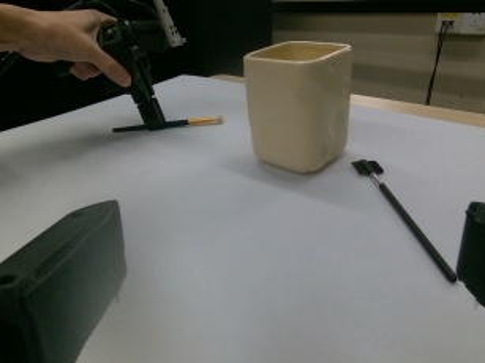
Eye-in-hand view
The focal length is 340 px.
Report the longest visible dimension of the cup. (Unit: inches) 5.5
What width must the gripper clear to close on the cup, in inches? 3.8
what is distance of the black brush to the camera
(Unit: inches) 10.6
